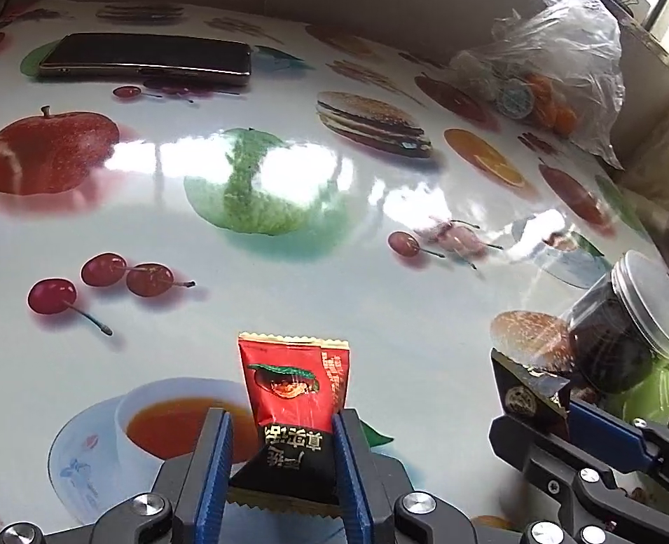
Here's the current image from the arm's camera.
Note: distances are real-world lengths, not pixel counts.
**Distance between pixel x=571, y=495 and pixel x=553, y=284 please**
19.0 centimetres

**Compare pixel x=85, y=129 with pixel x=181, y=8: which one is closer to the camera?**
Pixel x=85, y=129

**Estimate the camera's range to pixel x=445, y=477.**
15.4 centimetres

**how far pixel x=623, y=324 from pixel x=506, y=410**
10.7 centimetres

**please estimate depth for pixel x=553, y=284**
26.6 centimetres

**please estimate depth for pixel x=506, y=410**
15.4 centimetres

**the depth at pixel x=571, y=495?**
10.2 centimetres

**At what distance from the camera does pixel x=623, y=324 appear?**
19.9 centimetres

